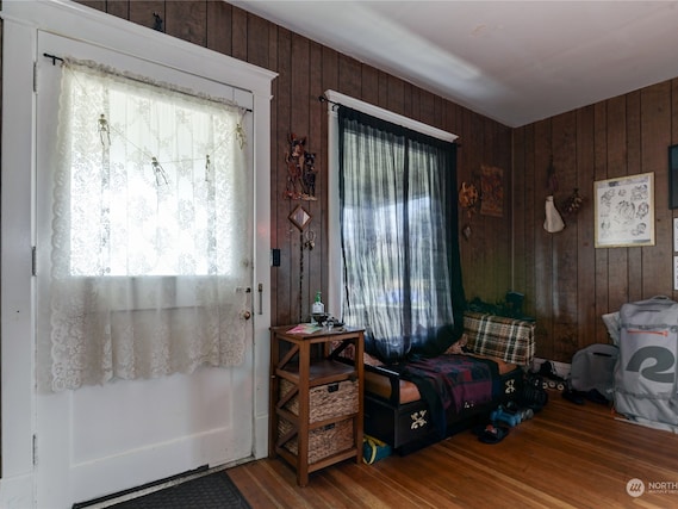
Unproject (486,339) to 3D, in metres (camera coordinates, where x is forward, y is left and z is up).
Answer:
(3.27, -1.26, -0.72)

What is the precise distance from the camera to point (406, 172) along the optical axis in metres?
3.10

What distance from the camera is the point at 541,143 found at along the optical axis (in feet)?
13.3

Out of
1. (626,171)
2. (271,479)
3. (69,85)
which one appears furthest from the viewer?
(626,171)

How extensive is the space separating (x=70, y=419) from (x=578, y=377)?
12.6 ft

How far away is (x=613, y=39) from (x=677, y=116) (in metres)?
1.13

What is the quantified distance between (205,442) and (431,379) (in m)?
1.42

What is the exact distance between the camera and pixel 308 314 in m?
2.57

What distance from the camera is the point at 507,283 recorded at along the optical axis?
4.17 meters

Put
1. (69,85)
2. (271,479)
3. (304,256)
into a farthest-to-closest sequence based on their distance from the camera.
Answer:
(304,256) > (271,479) > (69,85)

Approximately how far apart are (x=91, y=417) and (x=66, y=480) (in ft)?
0.92

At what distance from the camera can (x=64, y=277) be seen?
1.69 meters

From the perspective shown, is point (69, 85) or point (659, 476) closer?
point (69, 85)

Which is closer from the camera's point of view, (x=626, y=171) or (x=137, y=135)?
(x=137, y=135)

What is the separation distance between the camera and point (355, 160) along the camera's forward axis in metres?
2.79

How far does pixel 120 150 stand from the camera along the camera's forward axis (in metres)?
1.84

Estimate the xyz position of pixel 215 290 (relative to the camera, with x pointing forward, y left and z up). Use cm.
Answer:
(212, 69, -20)

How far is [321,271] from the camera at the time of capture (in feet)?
8.65

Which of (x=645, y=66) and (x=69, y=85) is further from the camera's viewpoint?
(x=645, y=66)

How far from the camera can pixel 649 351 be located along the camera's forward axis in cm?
292

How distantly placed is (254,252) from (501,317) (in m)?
2.21

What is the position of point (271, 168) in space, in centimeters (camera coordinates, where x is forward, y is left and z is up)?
(240, 43, 54)

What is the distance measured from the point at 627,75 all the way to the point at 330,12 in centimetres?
253
